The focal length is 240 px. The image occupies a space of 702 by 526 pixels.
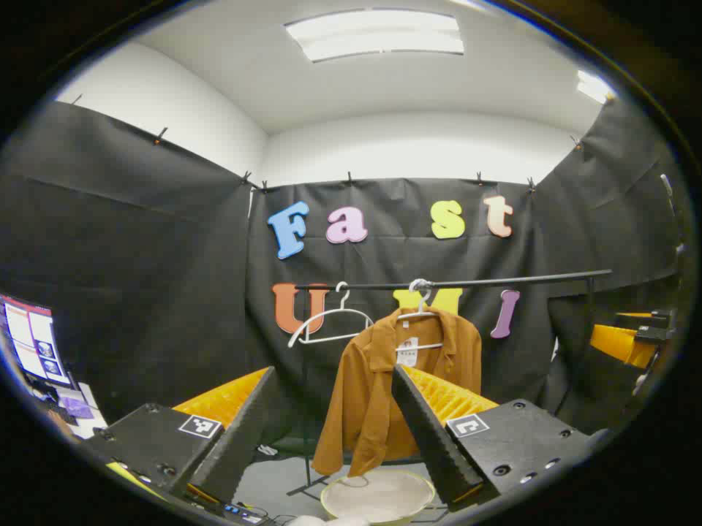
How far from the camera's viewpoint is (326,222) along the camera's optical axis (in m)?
1.196

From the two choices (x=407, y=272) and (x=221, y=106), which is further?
(x=221, y=106)

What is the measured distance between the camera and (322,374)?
1.033 metres

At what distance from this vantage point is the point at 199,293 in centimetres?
89.5

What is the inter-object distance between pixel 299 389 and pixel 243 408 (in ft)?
3.879

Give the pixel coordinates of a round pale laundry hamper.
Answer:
[379,497]

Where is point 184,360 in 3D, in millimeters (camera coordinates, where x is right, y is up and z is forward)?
(-721, -484, 746)

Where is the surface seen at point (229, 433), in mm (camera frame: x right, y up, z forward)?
(-48, -79, 60)

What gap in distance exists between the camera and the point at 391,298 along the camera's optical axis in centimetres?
104.6

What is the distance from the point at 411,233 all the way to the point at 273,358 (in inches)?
40.45

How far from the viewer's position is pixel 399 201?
3.801 ft

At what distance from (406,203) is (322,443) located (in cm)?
118.8

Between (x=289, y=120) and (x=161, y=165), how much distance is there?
166.1 cm

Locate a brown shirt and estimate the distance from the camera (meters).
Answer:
[375,394], 0.443 meters

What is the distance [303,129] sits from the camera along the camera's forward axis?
1.950 meters

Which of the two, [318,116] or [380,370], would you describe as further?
[318,116]

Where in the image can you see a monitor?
[28, 340]

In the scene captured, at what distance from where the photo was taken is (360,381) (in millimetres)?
462

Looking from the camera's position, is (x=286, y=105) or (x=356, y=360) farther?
(x=286, y=105)

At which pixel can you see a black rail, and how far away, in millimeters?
[455,284], 476 millimeters

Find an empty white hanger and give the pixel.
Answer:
(327,325)

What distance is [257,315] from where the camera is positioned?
1140 millimetres
